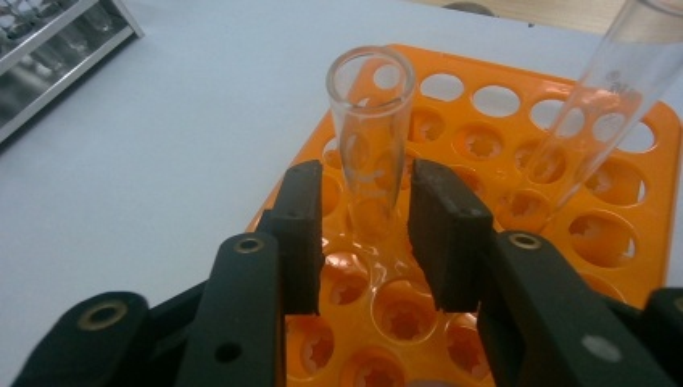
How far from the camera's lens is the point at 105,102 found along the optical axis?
0.817ft

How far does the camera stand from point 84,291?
17.8 centimetres

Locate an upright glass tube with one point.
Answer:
(371, 137)

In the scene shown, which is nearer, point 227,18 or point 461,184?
point 461,184

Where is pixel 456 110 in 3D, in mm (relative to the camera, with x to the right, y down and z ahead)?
(46, -33, 139)

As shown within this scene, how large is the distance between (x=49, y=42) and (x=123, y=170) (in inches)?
4.51

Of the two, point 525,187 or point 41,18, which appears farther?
point 41,18

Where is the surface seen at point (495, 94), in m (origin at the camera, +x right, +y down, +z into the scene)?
(0.065, -0.041, 0.146)

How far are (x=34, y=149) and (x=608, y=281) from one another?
12.61 inches

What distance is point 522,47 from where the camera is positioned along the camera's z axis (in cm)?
21.6

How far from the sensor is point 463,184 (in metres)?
0.09

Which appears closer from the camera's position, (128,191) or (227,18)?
(128,191)

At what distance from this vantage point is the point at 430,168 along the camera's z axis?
94mm

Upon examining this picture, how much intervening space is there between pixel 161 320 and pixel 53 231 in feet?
0.62

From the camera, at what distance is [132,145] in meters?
0.22

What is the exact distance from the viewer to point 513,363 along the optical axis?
0.203 ft

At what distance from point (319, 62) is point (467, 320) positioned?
193 millimetres

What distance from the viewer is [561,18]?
25.2 centimetres
